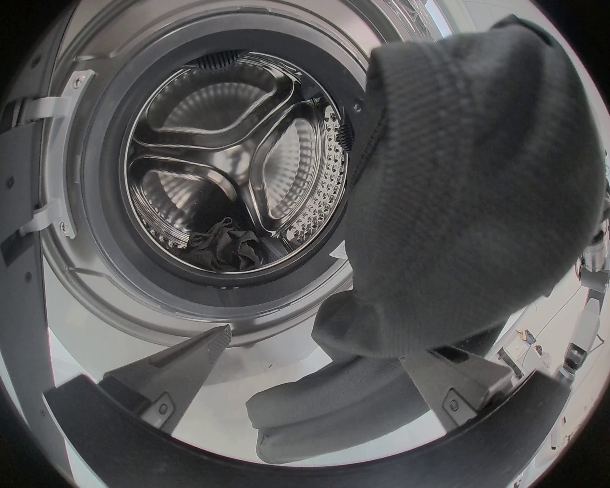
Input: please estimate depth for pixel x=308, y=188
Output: It's 48.5 cm away.
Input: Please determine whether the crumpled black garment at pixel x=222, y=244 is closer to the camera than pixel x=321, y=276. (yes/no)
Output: No.
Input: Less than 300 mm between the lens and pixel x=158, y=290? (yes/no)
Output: Yes.
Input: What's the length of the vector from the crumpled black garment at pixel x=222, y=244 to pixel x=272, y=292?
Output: approx 13.3 cm
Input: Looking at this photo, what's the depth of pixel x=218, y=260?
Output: About 27.4 cm.
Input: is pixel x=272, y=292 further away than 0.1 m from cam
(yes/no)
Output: Yes.
